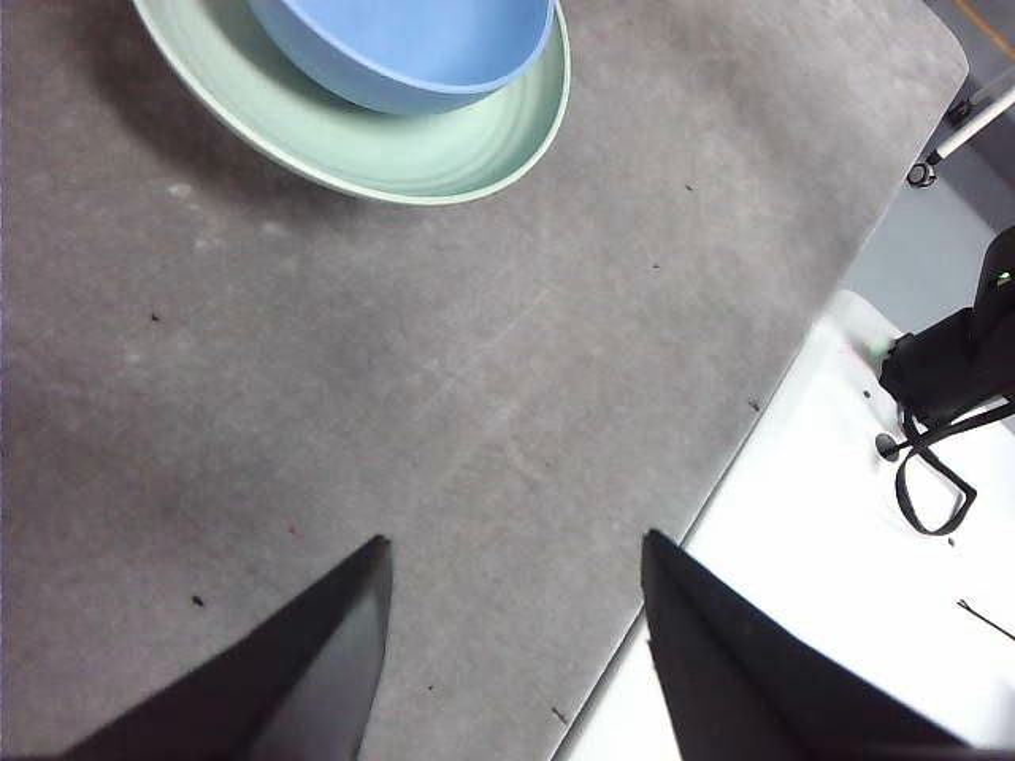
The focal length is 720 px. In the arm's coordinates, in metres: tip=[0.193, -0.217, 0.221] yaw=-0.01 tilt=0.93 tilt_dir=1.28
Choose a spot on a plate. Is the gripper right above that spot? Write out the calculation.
Plate: at (478, 149)
Where the gripper would land: (346, 691)
Gap right in the image ≈ 0.032 m
Gap up in the image ≈ 0.264 m
Image right, in the arm's axes = (cos(yaw), sin(yaw)) = (cos(-0.01), sin(-0.01)) = (1.000, -0.010)
Image up, in the arm's axes = (-sin(yaw), cos(yaw)) = (0.010, 1.000)
Move = gap right × image right + gap up × image up = 0.032 × (1.000, -0.010) + 0.264 × (0.010, 1.000) = (0.035, 0.264) m
Target = tip + move = (0.193, -0.217) + (0.035, 0.264) = (0.228, 0.047) m
Distance to move = √(0.035² + 0.264²) = 0.266 m
Lined up (within 0.02 m)? 0.266 ≥ 0.02, so no
